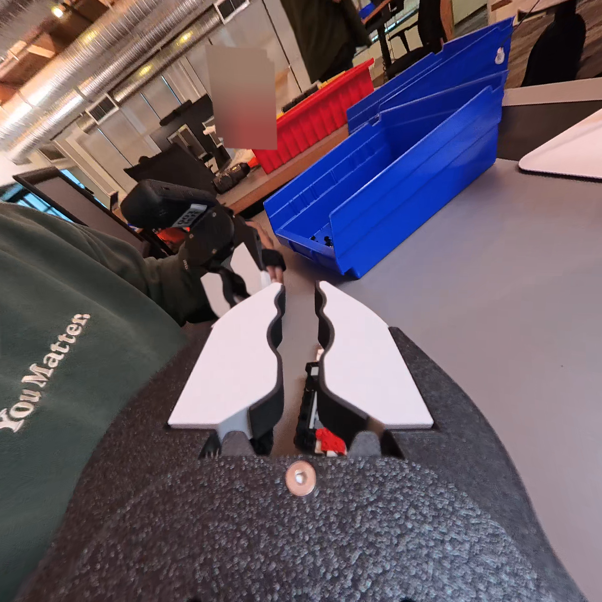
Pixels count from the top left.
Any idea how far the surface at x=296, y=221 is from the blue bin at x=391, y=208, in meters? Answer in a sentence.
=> It comes to 0.199 metres.
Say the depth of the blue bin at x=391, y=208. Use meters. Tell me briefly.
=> Estimated at 0.297 metres.
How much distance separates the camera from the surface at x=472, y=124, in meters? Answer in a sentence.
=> The camera is 0.299 metres from the surface at x=472, y=124.
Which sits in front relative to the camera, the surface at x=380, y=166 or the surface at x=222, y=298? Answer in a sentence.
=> The surface at x=222, y=298 is nearer.
